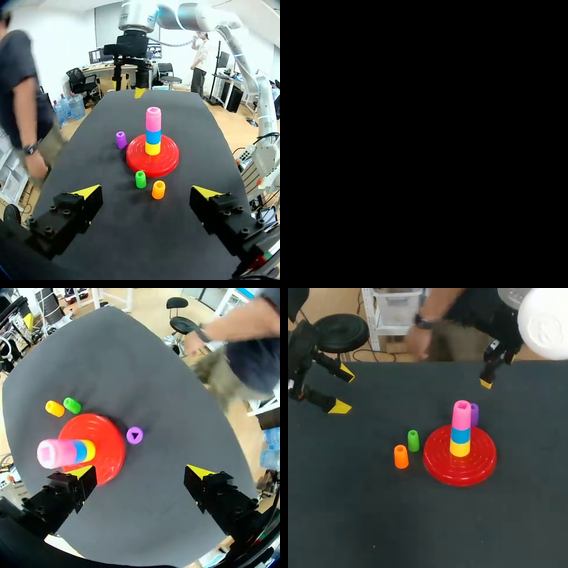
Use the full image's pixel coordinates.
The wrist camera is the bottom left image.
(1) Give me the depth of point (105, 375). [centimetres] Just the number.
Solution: 30.9
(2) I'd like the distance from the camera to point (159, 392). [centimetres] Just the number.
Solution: 30.9
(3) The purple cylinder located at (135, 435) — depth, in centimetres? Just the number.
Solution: 24.5
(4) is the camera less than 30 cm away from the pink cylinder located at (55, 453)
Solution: yes
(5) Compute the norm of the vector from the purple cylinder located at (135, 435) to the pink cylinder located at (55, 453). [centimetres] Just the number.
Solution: 15.6
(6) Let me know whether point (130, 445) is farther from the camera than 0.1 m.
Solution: yes
